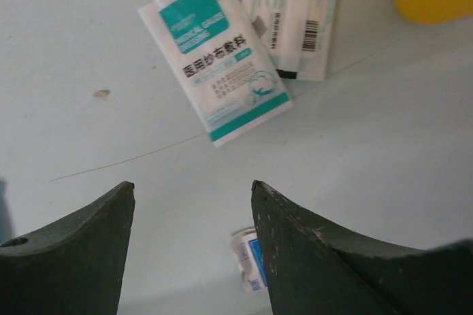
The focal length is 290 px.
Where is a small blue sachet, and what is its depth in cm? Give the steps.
Position in the image: (246, 258)
Endpoints: (240, 229), (256, 291)
Apparent size = √((256 − 240)² + (291 − 229)²) = 64 px
Actual size ≈ 5.1 cm
Depth = focal length × actual size / apparent size = 290 × 5.1 / 64 = 23.1 cm
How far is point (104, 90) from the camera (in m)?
0.200
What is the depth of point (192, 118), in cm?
20.2
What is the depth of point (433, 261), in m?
0.040
